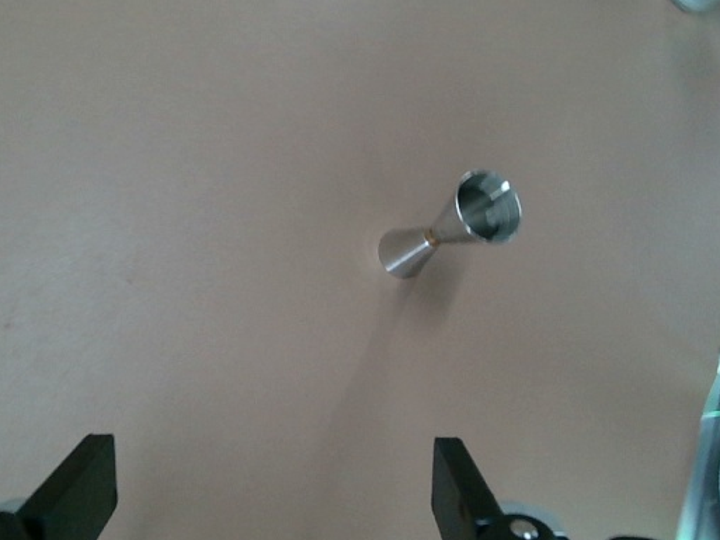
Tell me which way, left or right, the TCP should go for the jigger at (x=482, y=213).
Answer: Right.
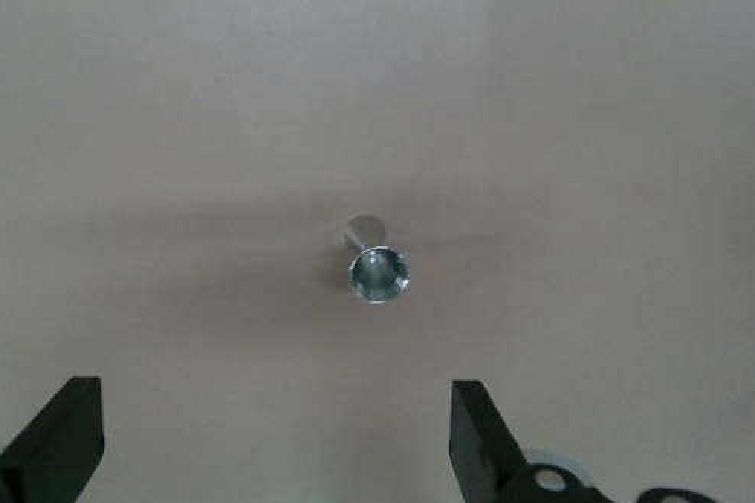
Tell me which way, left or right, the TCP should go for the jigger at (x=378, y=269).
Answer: Right.
